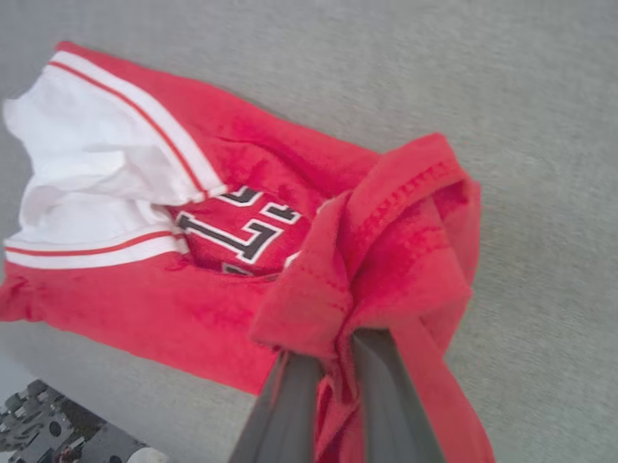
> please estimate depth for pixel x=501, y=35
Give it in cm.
17.0 centimetres
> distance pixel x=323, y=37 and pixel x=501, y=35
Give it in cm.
10.4 centimetres
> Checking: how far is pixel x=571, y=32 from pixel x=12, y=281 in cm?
40.0 centimetres
